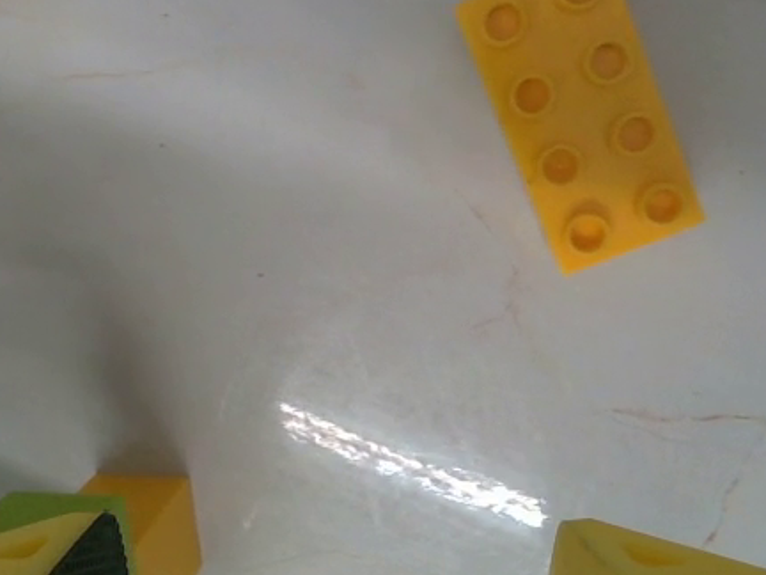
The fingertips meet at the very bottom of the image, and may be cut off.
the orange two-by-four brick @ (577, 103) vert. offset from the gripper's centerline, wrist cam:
up: 4.3 cm
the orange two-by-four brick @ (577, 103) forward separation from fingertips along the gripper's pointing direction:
8.1 cm
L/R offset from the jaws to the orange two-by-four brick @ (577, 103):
right: 5.1 cm
